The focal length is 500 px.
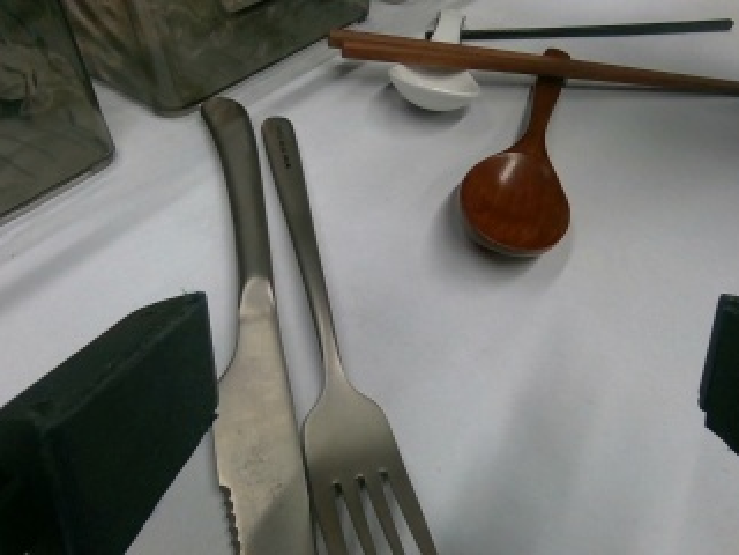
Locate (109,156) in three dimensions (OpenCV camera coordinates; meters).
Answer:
(-0.097, -0.045, 0.196)

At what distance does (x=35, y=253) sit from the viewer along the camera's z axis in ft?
0.549

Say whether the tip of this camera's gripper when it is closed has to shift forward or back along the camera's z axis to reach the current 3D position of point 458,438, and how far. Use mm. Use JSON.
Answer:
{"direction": "forward", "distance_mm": 22}

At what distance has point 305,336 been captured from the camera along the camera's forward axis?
6.01 inches

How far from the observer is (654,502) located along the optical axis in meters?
0.125

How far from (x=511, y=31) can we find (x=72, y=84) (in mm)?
240

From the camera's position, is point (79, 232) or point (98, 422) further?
point (79, 232)

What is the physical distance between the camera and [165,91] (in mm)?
211

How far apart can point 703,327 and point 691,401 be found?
3.3cm

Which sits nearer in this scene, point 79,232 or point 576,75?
point 79,232

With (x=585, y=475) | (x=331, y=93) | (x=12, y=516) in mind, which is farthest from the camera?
(x=331, y=93)

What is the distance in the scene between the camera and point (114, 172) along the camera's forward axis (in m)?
0.194

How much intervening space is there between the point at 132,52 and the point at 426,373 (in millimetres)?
169

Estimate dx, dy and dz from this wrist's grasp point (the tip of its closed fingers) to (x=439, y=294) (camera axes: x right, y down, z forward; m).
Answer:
(0.004, -0.002, 0.054)

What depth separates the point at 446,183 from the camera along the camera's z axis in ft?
0.668

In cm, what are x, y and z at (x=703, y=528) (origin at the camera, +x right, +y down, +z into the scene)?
(8.6, 6.5, 12.1)

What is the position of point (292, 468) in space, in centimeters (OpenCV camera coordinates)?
(-1.9, 4.7, 12.5)

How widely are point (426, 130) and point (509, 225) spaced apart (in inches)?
2.91

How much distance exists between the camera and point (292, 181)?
193mm

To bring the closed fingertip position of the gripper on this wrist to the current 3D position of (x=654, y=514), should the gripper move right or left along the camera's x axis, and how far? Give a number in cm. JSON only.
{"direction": "right", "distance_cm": 5.4}

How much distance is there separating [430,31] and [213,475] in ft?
0.829

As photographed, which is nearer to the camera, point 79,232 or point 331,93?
point 79,232

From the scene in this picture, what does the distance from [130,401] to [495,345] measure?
11.1 centimetres

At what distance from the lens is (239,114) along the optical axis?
0.705ft

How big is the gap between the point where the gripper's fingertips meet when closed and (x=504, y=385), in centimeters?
4.6

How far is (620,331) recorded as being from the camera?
0.161 meters

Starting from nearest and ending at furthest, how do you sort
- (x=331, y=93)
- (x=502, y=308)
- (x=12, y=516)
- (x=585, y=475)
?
1. (x=12, y=516)
2. (x=585, y=475)
3. (x=502, y=308)
4. (x=331, y=93)
